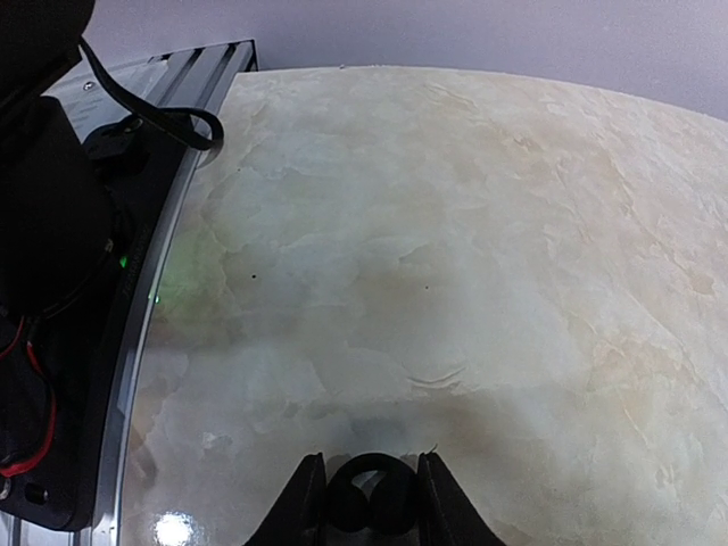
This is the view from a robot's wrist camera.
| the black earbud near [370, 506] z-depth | 89 mm |
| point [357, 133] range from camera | 186 mm |
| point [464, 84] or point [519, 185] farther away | point [464, 84] |
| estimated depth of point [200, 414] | 105 mm |
